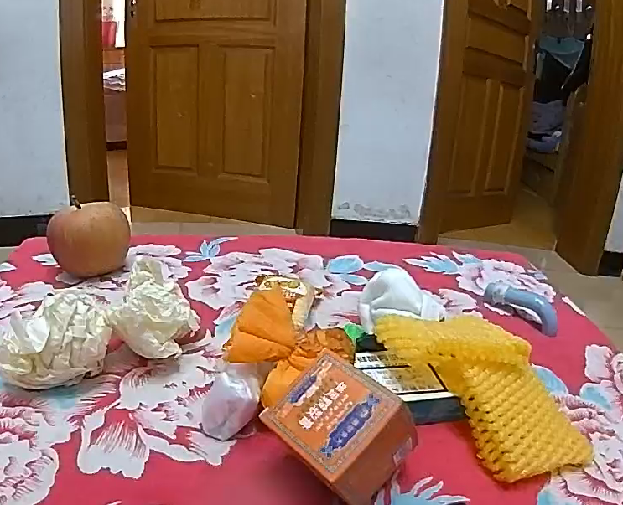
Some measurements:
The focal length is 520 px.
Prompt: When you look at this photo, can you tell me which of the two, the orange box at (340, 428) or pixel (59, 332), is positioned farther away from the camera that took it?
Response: Pixel (59, 332).

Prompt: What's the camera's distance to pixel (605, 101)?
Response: 201.0 cm.

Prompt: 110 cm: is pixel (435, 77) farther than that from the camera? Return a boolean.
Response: True

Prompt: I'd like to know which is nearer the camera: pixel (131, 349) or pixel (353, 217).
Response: Pixel (131, 349).

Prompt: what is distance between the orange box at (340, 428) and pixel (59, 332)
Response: 15.8 cm.

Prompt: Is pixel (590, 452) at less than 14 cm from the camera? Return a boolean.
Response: False

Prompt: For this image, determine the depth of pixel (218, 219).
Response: 221.2 cm.

